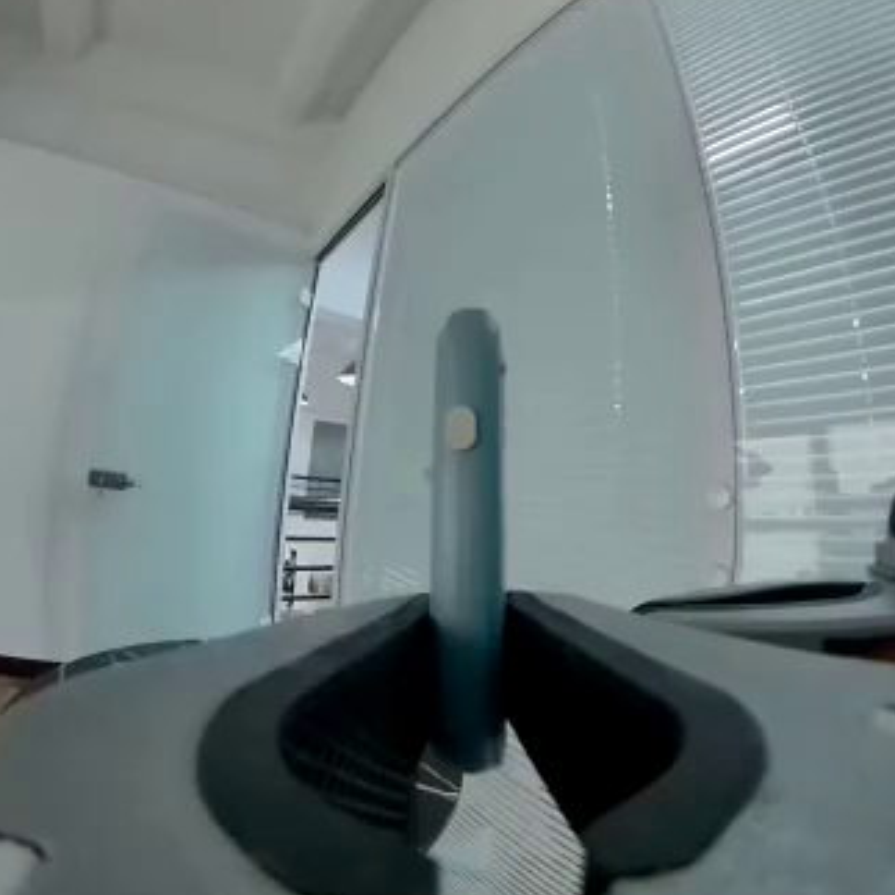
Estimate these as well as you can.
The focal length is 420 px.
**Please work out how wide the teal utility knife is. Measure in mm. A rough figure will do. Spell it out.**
Seventeen millimetres

